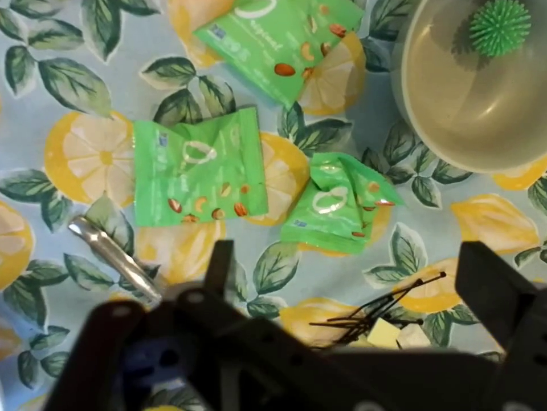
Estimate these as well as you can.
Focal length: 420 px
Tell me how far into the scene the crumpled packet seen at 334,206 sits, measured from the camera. 12.2 in, roughly.
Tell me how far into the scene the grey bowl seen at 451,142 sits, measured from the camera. 12.6 in, roughly.
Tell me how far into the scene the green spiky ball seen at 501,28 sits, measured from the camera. 11.7 in, roughly.
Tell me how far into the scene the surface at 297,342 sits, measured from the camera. 3.5 in, roughly.
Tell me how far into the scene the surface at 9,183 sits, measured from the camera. 12.1 in, roughly.
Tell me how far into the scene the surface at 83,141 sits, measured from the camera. 12.1 in, roughly.
